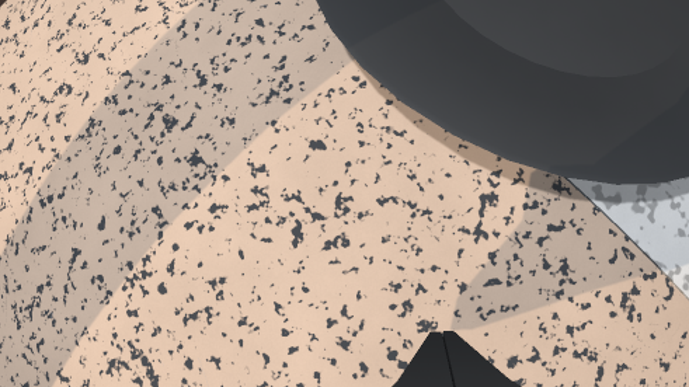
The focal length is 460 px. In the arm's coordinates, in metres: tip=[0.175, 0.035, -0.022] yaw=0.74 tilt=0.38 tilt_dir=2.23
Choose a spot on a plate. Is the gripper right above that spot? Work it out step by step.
Plate: pixel (560, 38)
Where the gripper would land: (439, 339)
Offset right in the image ~ 0.058 m
Offset up in the image ~ 0.130 m
Image right, in the arm's axes = (cos(yaw), sin(yaw)) = (cos(0.74), sin(0.74)) = (0.738, 0.674)
Image up, in the arm's axes = (-sin(yaw), cos(yaw)) = (-0.674, 0.738)
Move = offset right * image right + offset up * image up = 0.058 * (0.738, 0.674) + 0.130 * (-0.674, 0.738) = (-0.045, 0.135) m
New position = tip + move = (0.175, 0.035) + (-0.045, 0.135) = (0.130, 0.170) m
Length of the move = sqrt((-0.045)**2 + 0.135**2) = 0.142 m
Lined up (within 0.02 m)? 0.142 >= 0.02, so no
